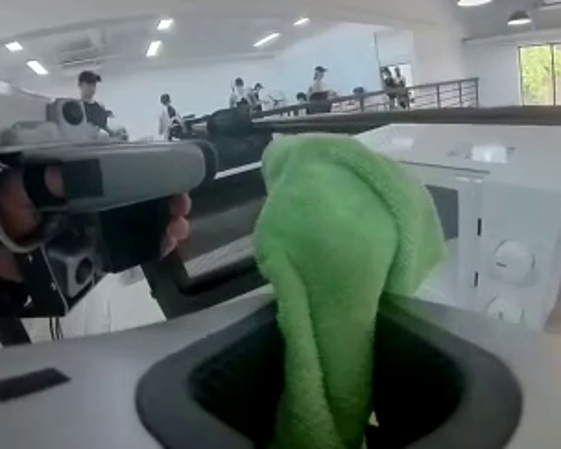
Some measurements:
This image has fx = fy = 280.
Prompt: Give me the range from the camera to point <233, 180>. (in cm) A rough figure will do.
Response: Seen from the camera, point <233, 180> lies at a depth of 48 centimeters.

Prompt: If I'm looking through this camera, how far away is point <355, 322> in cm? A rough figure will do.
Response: Point <355, 322> sits 10 centimeters from the camera.

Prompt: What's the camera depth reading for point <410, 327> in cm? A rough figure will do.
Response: The camera depth at point <410, 327> is 8 centimeters.

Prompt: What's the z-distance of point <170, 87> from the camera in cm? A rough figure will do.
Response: The range from the camera to point <170, 87> is 400 centimeters.

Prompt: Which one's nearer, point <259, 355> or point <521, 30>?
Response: Between point <259, 355> and point <521, 30>, the one closer to the camera is point <259, 355>.

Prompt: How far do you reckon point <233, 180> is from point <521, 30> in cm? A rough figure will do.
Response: The direct distance between point <233, 180> and point <521, 30> works out to 681 centimeters.

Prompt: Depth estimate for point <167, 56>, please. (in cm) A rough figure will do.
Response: As far as I can tell, point <167, 56> is 377 centimeters from the camera.

